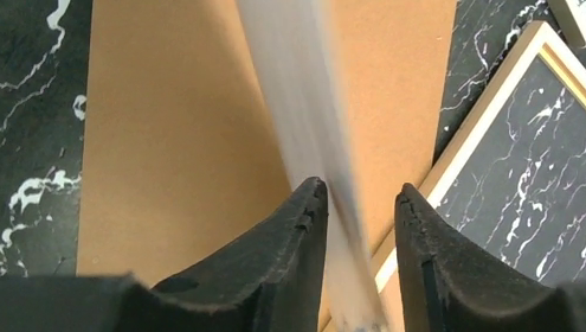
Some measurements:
Looking through the camera, the spot at pixel (113, 109) is about 0.40 m away.
The distance between the camera and the spot at pixel (558, 234) comes out to 0.57 m.
Comparing the spot at pixel (12, 165) and the spot at pixel (541, 81), the smaller distance from the camera belongs to the spot at pixel (12, 165).
